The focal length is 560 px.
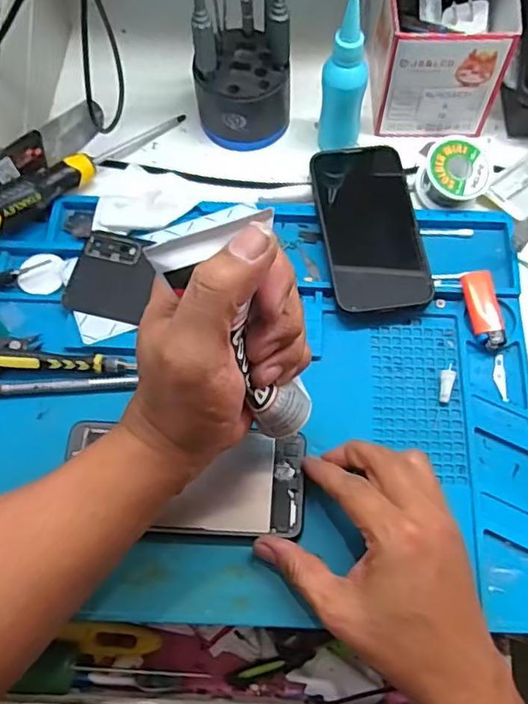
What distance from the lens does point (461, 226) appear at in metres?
0.463

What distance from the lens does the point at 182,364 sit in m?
0.246

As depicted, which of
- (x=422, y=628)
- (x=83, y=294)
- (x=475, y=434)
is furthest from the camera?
(x=83, y=294)

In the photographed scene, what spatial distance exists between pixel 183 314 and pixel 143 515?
11.3 cm

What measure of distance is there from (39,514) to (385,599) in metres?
0.184

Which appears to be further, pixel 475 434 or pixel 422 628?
pixel 475 434

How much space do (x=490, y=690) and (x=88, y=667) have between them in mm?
296

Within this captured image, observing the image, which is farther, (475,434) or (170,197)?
(170,197)

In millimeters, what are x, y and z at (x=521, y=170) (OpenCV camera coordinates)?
(219, -152, 483)

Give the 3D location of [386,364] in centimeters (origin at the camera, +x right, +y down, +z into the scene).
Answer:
(9.2, 1.0, 41.7)

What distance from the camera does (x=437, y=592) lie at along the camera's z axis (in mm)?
284

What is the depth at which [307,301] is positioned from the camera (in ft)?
1.433

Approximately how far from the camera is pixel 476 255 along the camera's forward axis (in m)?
0.458

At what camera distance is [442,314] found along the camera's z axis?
43.1 centimetres

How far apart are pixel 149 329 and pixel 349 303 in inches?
7.68

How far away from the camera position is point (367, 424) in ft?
1.303

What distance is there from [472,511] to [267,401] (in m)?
0.168

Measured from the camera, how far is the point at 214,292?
0.238m

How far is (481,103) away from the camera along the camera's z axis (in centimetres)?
48.7

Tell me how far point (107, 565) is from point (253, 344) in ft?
0.461

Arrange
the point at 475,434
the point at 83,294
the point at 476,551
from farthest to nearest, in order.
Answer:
1. the point at 83,294
2. the point at 475,434
3. the point at 476,551

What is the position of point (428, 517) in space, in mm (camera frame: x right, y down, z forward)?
(92, 93, 301)
